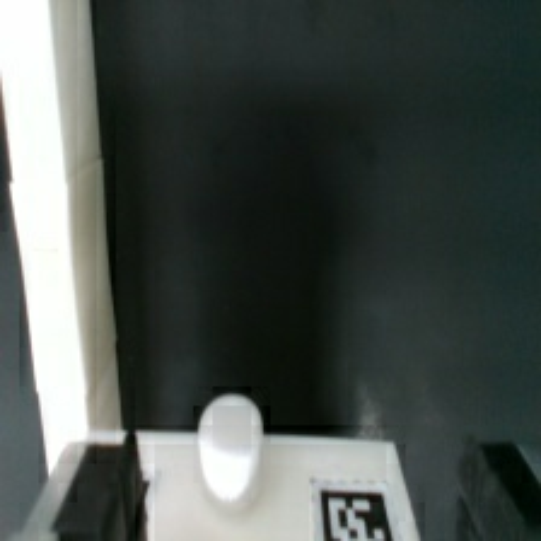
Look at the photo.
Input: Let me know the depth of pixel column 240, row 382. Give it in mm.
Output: 189 mm
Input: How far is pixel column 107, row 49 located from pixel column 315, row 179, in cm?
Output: 9 cm
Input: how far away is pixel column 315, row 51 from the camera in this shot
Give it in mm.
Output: 160 mm
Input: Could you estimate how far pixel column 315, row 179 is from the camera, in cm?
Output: 17 cm
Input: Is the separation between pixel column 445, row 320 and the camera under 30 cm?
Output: yes
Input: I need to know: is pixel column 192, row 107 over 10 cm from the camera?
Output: yes
